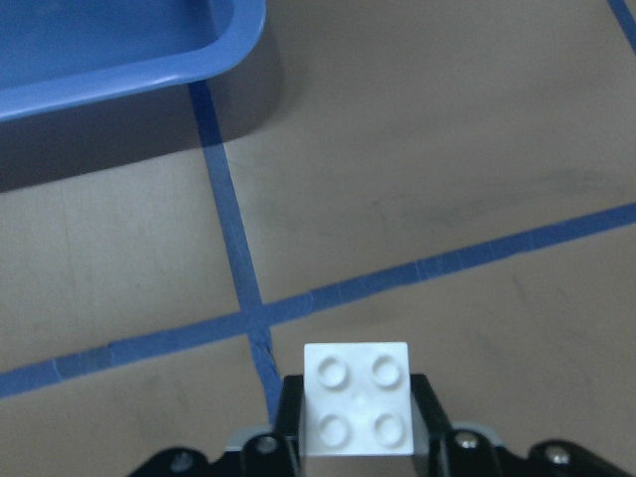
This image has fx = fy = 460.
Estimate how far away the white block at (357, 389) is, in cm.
13.3
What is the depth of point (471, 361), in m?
0.202
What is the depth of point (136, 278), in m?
0.203
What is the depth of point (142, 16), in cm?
23.9
